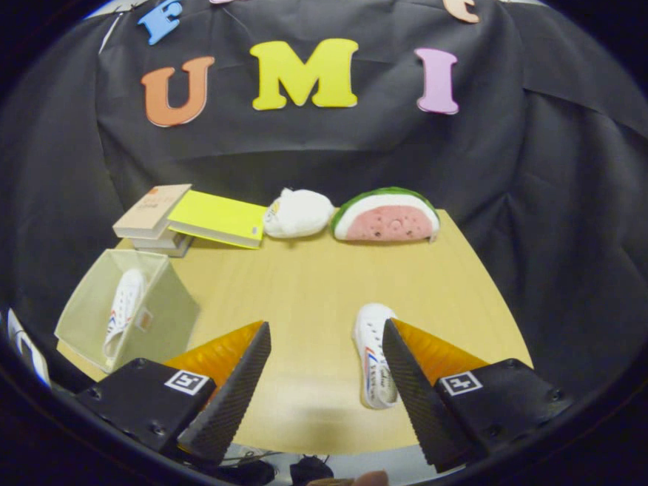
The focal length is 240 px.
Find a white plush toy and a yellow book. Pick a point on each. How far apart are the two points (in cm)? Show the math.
White plush toy: at (299, 212), depth ≈ 60.1 cm
Yellow book: at (223, 220), depth ≈ 59.8 cm
Offset across the image ≈ 20.9 cm
Depth offset = 60.1 - 59.8 = 0.3 cm
Distance = sqrt(offset across the image^2 + depth offset^2) = sqrt(20.9^2 + 0.3^2) = 20.9 cm
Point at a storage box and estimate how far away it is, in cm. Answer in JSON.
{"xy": [157, 333], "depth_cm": 27.4}
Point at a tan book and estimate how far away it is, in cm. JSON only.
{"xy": [141, 223], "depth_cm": 48.3}
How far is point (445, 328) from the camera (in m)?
0.370
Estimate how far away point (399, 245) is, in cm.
62.4
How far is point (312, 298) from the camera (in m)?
0.469
